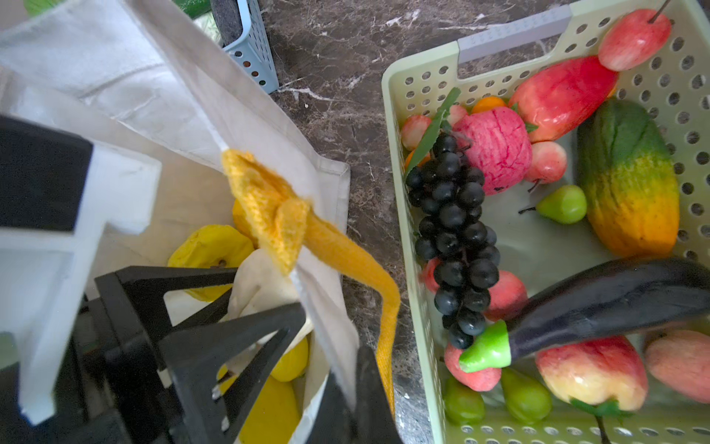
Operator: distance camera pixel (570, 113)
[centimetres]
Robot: Maybe 20.3 centimetres.
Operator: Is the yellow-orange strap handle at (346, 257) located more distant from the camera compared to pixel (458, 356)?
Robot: No
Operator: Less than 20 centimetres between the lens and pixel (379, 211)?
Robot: No
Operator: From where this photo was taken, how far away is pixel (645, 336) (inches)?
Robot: Roughly 7.8 inches.
